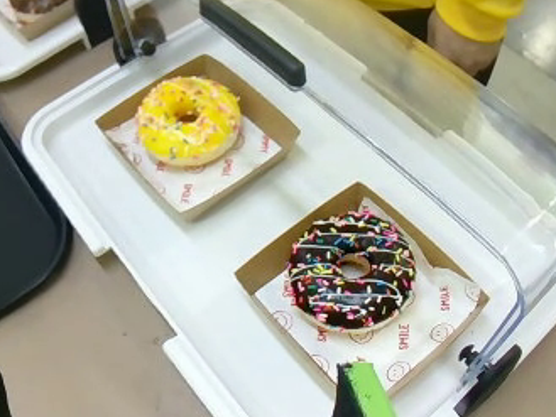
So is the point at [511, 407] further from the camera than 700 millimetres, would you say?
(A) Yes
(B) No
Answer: (B) No
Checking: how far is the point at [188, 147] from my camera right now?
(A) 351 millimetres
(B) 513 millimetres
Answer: (B) 513 millimetres
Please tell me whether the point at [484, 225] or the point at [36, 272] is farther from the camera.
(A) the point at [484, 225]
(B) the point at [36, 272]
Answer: (B) the point at [36, 272]
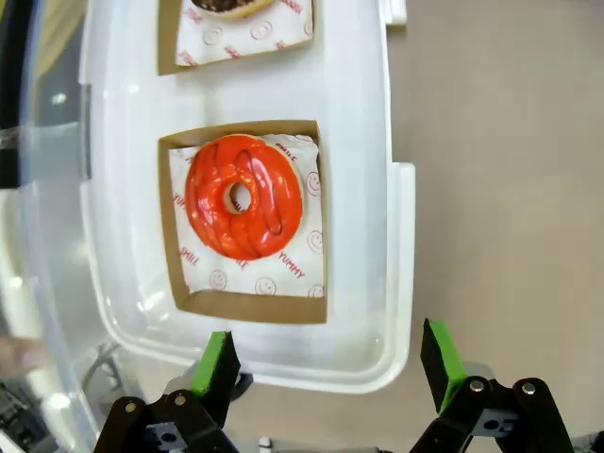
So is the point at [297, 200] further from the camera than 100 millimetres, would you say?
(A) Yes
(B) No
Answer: (A) Yes
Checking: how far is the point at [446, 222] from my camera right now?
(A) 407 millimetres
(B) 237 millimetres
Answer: (B) 237 millimetres
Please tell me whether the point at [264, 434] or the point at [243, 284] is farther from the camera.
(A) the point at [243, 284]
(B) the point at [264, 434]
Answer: (B) the point at [264, 434]
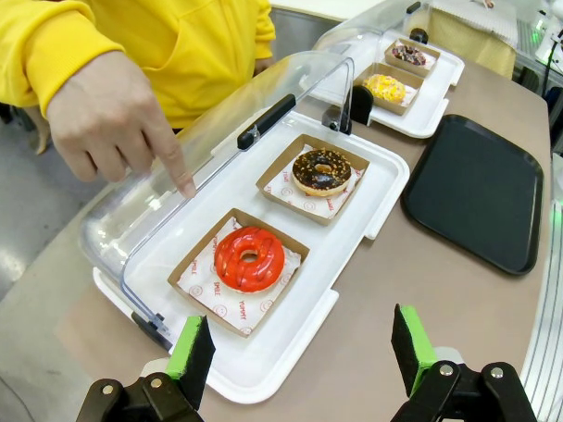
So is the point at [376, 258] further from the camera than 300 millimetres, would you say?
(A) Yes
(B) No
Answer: (A) Yes
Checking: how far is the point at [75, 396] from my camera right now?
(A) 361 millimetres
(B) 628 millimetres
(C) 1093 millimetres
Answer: (C) 1093 millimetres
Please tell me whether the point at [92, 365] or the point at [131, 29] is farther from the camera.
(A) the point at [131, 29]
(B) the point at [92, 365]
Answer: (A) the point at [131, 29]
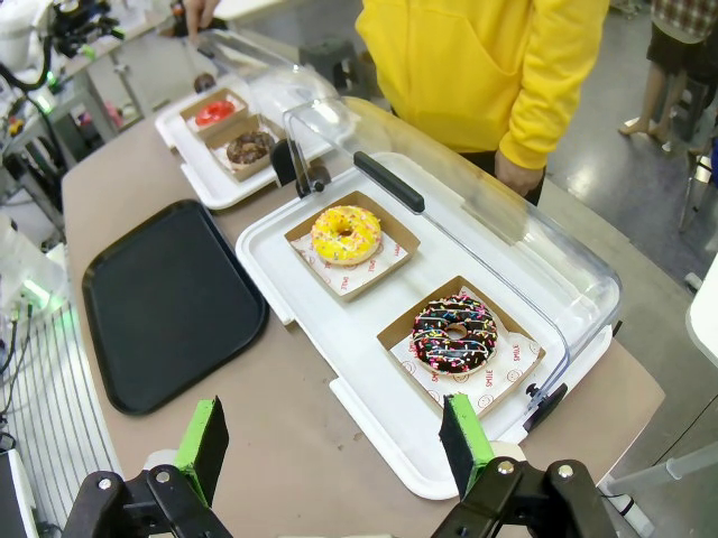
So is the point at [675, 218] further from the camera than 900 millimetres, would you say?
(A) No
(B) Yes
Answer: (B) Yes
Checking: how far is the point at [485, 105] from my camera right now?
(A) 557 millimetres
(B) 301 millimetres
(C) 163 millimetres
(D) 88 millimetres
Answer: (A) 557 millimetres
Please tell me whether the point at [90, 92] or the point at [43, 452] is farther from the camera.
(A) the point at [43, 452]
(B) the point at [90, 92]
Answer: (B) the point at [90, 92]
